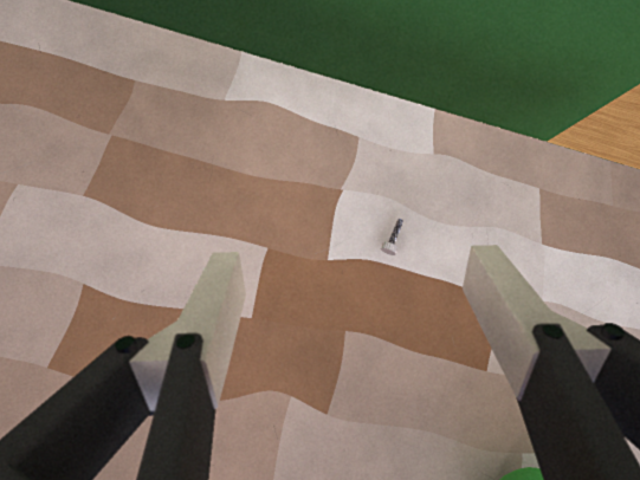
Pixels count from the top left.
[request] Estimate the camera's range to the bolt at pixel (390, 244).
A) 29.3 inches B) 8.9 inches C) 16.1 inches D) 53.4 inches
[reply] B)
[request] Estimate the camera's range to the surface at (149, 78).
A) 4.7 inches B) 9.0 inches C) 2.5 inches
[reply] B)
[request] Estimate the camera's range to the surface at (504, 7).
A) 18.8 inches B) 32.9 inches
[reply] A)
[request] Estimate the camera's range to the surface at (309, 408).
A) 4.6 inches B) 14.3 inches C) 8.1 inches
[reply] C)
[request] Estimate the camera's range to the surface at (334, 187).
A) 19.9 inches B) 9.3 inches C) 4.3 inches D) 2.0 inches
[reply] B)
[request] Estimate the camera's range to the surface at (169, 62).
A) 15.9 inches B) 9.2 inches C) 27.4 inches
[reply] B)
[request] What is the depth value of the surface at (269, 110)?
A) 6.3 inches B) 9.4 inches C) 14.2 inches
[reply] B)
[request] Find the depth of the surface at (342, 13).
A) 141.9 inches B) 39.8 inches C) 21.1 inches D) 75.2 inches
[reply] C)
